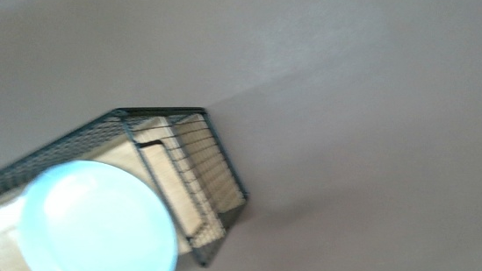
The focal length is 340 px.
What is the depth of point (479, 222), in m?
0.535
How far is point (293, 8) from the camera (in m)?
0.477
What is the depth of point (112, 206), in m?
0.387
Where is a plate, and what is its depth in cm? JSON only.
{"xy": [98, 235], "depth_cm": 39.9}
